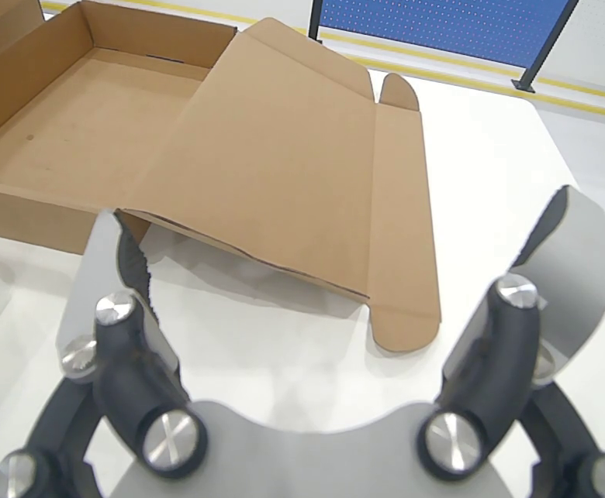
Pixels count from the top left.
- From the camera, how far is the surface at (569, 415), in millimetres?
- 79 millimeters.
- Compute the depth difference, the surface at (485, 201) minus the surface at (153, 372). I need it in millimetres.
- 326 millimeters.
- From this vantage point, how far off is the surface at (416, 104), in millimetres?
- 486 millimeters.
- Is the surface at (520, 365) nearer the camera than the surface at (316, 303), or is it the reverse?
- The surface at (520, 365).
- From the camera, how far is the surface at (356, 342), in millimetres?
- 300 millimeters.
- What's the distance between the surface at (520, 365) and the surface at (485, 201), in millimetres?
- 380 millimeters.
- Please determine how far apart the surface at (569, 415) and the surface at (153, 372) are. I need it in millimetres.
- 87 millimeters.
